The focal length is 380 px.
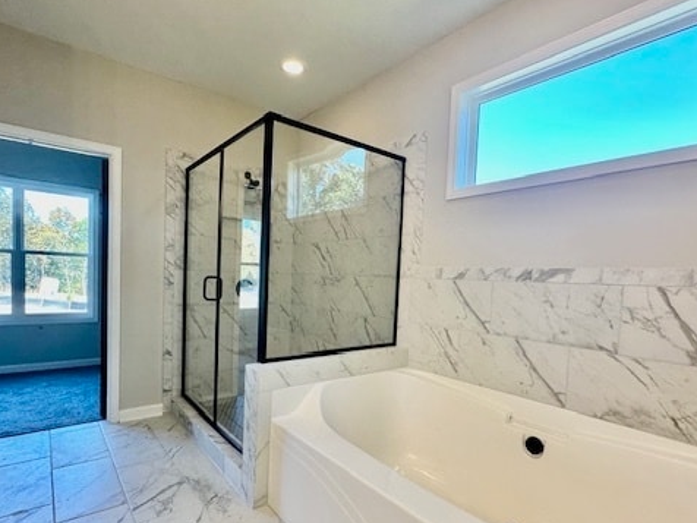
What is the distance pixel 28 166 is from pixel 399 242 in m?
4.08

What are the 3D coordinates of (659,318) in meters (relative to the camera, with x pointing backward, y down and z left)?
(-1.55, 0.24, -1.24)

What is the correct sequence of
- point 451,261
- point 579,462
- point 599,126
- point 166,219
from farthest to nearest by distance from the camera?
point 166,219, point 451,261, point 599,126, point 579,462

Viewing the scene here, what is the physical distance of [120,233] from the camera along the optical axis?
2.77 meters

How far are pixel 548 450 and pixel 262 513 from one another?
1.34 meters

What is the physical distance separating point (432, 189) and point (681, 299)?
135 cm

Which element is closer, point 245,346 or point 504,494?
point 504,494

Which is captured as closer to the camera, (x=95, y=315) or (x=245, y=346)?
(x=245, y=346)

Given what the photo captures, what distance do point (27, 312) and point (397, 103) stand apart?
444cm

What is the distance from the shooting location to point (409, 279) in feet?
8.28

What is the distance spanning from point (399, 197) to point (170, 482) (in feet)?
7.23

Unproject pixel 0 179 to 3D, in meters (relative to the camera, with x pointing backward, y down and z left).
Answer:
(-3.95, -0.83, 3.60)

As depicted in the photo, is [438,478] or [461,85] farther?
[461,85]

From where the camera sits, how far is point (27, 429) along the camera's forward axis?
254cm

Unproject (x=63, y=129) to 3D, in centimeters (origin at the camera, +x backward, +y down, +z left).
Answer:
(-258, -86, 189)

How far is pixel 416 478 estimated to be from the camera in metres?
1.99

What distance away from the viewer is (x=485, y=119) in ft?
7.61

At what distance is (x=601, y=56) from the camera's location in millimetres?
1883

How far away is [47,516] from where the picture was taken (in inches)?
64.3

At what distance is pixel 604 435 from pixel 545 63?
5.75 ft

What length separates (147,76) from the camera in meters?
2.90

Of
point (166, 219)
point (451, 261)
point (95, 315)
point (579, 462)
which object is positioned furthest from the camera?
point (95, 315)

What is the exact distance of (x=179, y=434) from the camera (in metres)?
2.55
